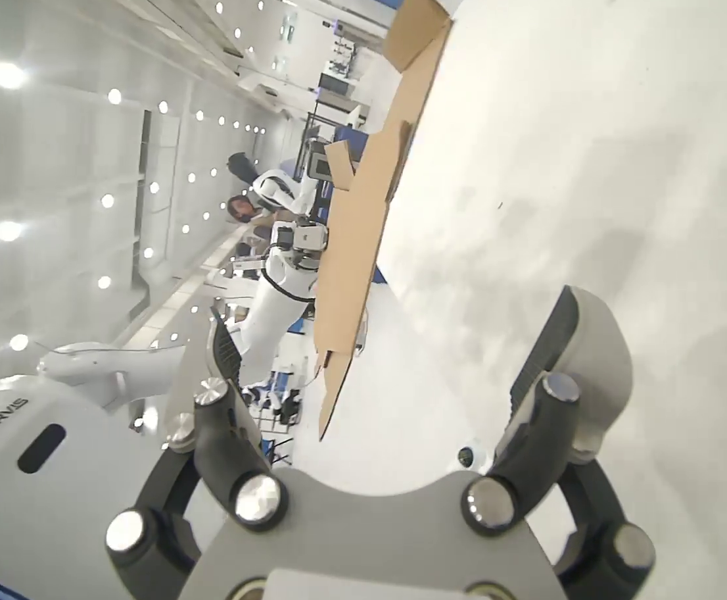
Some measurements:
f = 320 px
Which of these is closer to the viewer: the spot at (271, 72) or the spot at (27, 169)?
The spot at (27, 169)
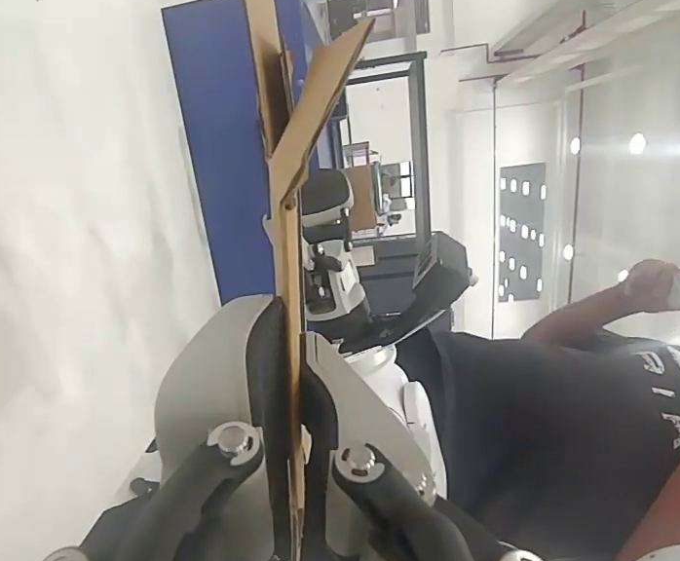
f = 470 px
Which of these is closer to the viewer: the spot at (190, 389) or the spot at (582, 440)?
The spot at (190, 389)
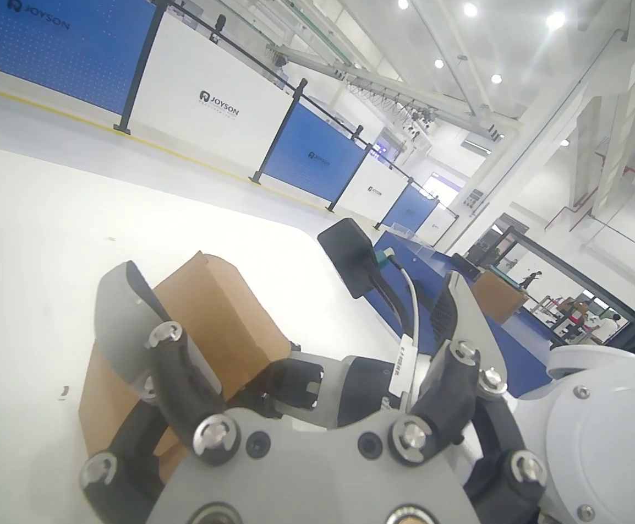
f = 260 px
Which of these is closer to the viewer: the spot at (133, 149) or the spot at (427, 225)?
The spot at (133, 149)
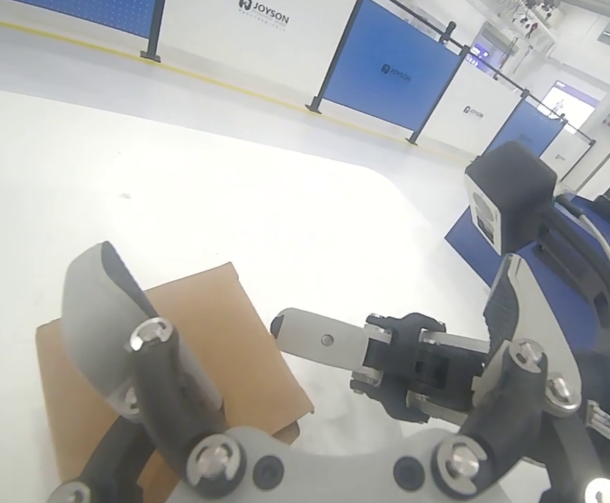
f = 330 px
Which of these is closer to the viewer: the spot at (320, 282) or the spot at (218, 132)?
The spot at (320, 282)
